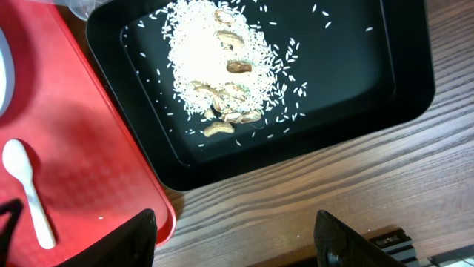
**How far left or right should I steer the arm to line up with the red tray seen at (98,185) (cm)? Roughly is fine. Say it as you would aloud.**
Left seventeen centimetres

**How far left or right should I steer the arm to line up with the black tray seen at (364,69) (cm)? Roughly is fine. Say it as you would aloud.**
Right thirteen centimetres

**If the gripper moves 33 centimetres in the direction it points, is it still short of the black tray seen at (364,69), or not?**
Nope

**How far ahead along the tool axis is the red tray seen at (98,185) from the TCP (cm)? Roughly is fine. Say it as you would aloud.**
Seventeen centimetres

